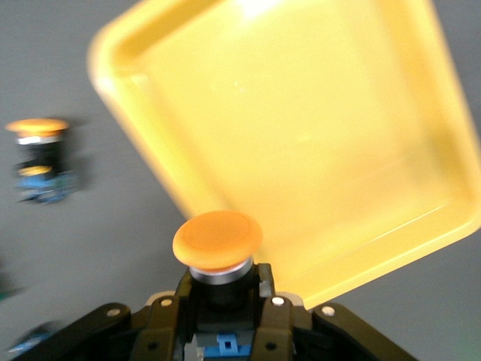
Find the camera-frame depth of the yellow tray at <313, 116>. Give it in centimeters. 28.4 centimeters.
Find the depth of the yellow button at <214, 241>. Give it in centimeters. 12.4 centimeters.
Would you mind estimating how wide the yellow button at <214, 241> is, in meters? 0.039 meters.
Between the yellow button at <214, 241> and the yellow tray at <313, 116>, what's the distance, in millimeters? 200 millimeters.
